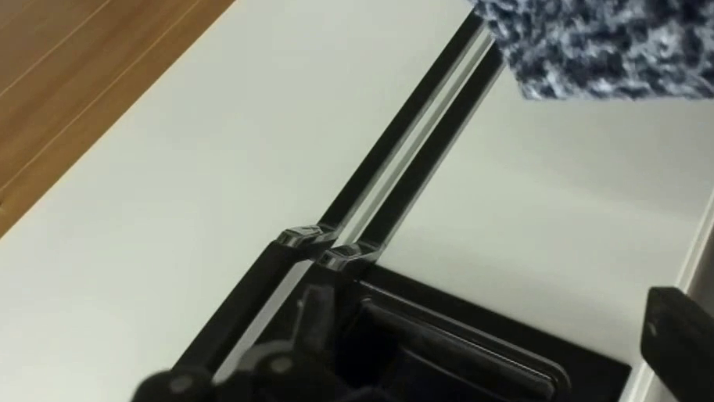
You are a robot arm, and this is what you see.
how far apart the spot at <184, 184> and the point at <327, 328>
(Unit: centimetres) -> 66.9
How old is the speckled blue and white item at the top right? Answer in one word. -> Unknown
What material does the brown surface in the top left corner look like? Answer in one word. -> Wood
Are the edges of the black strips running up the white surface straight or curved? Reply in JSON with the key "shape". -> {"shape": "straight"}
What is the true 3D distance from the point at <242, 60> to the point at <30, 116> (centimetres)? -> 75.1
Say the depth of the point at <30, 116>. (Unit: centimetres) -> 138.5
